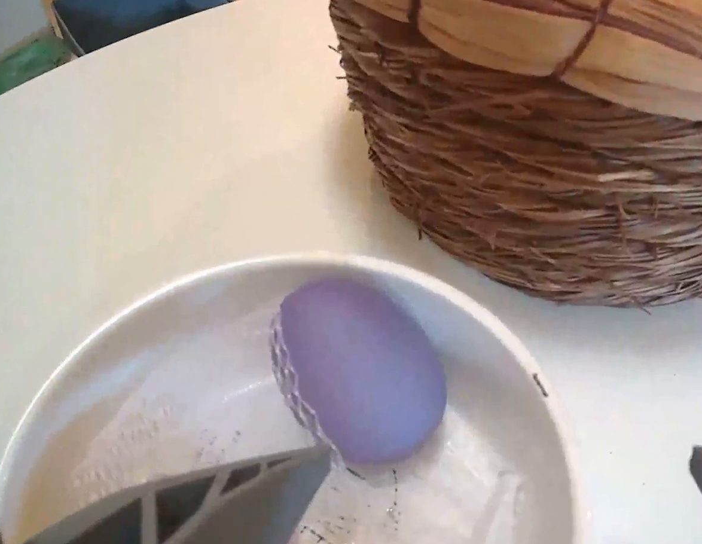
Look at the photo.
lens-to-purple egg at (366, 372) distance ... 14.8 cm.
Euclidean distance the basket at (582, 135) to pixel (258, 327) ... 10.7 cm.
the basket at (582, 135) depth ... 14.4 cm.
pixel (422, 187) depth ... 21.1 cm.
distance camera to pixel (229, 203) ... 26.2 cm.
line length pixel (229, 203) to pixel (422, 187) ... 9.2 cm.
